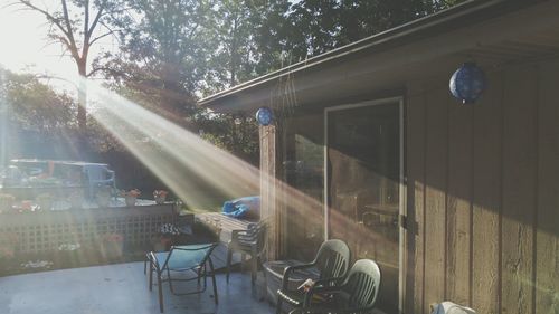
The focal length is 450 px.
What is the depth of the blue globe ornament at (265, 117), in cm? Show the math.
Endpoints: (264, 107), (264, 126)
Real size ~ 22.5 cm
Size in pixels = 126 - 107 = 19 px
Depth = focal length * real size / size in pixels = 450 * 22.5 / 19 = 532.9 cm
